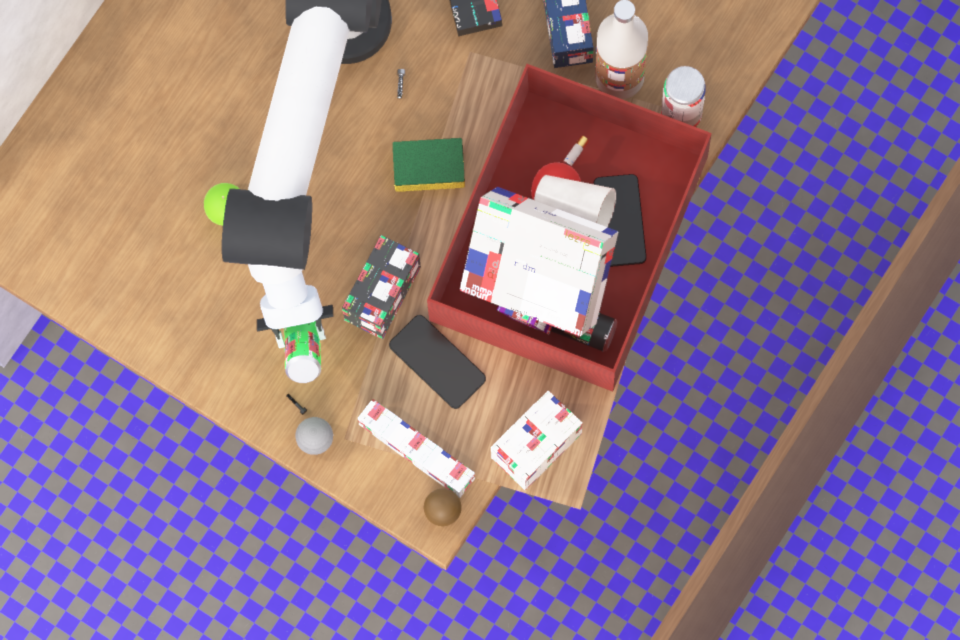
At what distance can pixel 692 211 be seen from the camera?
611.2 centimetres

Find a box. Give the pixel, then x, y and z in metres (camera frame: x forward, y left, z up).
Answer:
(538, 261), at (5.102, -0.086, 0.086)

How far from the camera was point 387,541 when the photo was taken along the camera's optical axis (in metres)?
5.970

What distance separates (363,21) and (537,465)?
70.4 centimetres

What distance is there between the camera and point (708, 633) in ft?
18.109

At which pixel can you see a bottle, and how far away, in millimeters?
(621, 52), 5163 millimeters

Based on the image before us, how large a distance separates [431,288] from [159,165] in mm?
465

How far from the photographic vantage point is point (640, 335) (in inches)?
238.43

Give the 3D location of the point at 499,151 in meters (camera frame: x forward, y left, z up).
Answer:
(5.293, -0.030, 0.257)

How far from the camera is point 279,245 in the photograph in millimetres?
4972

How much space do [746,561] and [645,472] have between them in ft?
2.208

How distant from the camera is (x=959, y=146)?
6135mm

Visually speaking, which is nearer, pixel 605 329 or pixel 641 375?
pixel 605 329

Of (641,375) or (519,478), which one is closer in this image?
(519,478)

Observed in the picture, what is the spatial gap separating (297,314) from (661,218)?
0.602m

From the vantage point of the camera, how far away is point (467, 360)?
5.245 meters

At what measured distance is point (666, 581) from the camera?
5.944m

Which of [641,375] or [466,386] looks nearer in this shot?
[466,386]

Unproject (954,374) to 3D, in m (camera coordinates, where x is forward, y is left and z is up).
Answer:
(6.029, -0.826, -0.095)
